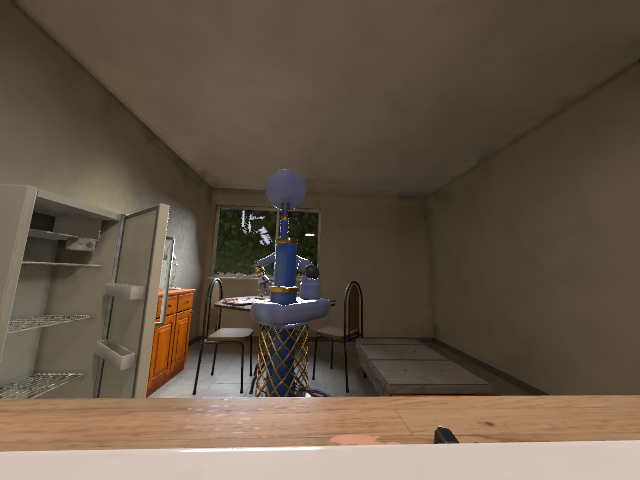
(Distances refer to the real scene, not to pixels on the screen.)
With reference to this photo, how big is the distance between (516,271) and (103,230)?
3445 millimetres

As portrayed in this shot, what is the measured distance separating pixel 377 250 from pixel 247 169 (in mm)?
2442

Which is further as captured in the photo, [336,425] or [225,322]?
[225,322]

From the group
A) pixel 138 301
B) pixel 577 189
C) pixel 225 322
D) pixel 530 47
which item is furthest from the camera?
pixel 225 322

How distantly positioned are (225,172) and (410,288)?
11.391ft

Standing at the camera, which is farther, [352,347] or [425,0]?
[352,347]

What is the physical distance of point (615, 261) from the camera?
1610 millimetres

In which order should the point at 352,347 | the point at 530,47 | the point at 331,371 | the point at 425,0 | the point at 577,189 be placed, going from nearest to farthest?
the point at 425,0 → the point at 530,47 → the point at 577,189 → the point at 331,371 → the point at 352,347

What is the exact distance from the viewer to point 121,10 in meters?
1.31

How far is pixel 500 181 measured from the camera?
2597 mm

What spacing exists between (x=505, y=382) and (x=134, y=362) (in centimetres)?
320.0

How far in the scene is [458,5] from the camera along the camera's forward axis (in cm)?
124.6

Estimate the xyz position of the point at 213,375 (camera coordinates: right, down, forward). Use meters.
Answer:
(-1.103, 1.403, 2.402)

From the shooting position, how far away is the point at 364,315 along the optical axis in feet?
12.54

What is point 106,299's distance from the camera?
130.7 cm

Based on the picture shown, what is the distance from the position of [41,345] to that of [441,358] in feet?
8.17

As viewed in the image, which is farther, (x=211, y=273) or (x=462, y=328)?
(x=211, y=273)

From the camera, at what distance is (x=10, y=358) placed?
1136mm

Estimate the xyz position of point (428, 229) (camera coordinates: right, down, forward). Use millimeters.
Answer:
(1922, -186, 4110)

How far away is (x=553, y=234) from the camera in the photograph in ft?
6.63

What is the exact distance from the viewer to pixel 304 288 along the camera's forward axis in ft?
4.82

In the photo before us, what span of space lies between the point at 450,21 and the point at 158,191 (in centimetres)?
289.6

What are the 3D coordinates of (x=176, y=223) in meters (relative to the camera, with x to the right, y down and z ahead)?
(-1.809, -0.208, 2.925)
